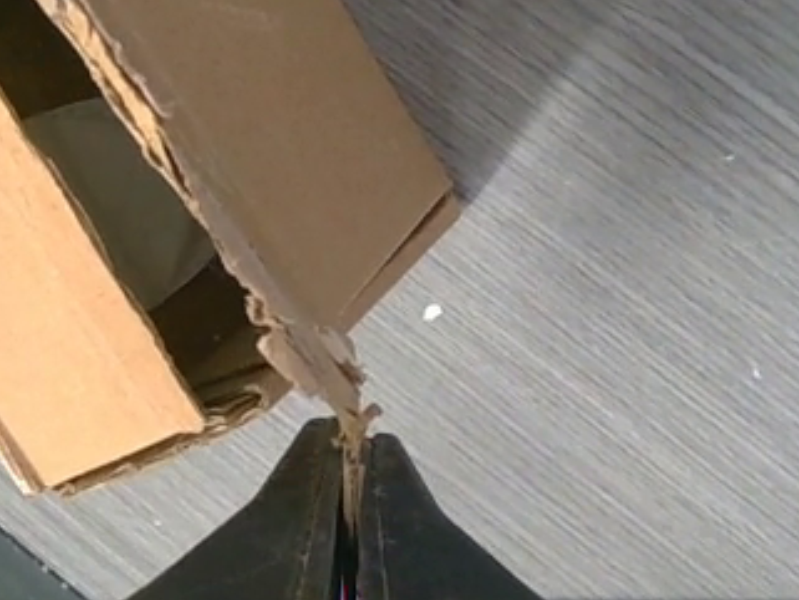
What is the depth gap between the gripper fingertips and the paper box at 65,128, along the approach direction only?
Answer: 44 mm
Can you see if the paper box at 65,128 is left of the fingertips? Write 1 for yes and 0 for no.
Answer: 1
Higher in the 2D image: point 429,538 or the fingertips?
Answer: the fingertips
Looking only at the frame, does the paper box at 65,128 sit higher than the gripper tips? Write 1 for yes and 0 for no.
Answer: 1
